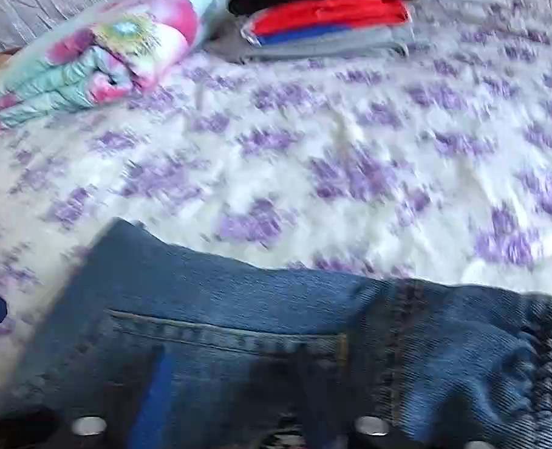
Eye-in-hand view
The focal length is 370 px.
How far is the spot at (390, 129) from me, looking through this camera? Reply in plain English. The range from the camera to the spot at (390, 129) is 11.6in.
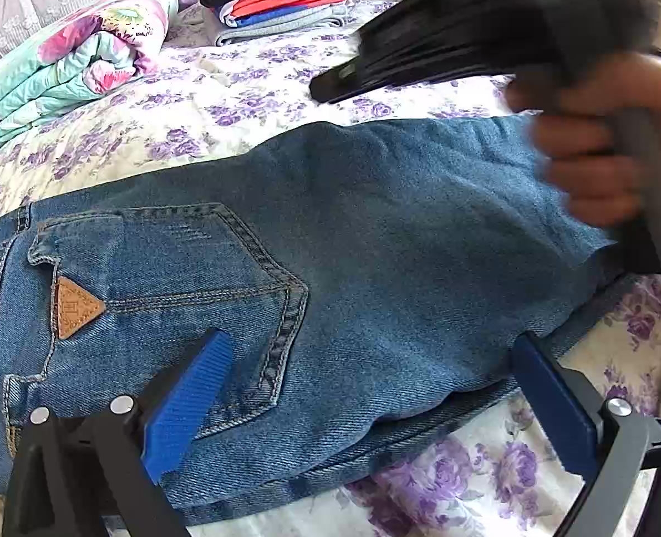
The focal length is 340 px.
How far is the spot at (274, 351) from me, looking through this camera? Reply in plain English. The range from the camera to the spot at (274, 351) is 4.3in.
